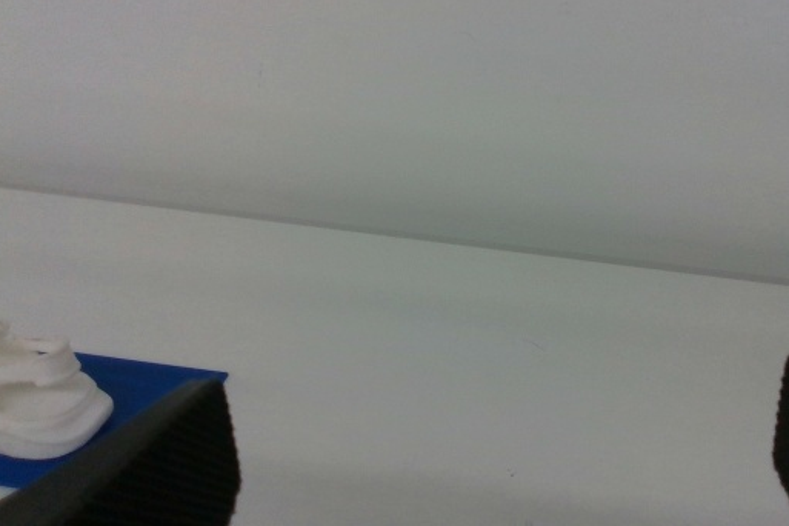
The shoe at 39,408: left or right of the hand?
left
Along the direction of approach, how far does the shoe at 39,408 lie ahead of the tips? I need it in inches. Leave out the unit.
7.3
